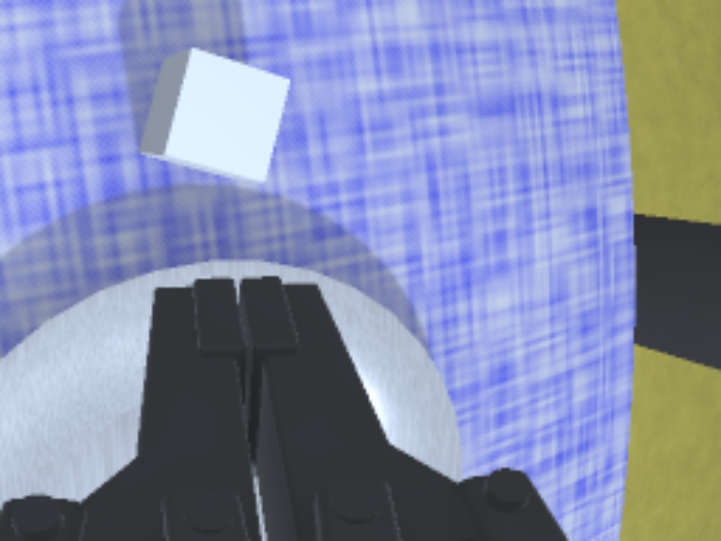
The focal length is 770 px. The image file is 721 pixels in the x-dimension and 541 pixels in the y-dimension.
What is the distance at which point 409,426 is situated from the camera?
262 mm

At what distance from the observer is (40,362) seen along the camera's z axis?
0.638 ft

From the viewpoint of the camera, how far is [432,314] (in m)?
0.275

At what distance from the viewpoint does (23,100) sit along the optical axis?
7.68 inches

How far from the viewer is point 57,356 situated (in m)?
0.197

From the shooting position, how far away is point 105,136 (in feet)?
0.684

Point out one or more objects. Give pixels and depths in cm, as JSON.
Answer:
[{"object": "block", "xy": [215, 116], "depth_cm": 19.5}]
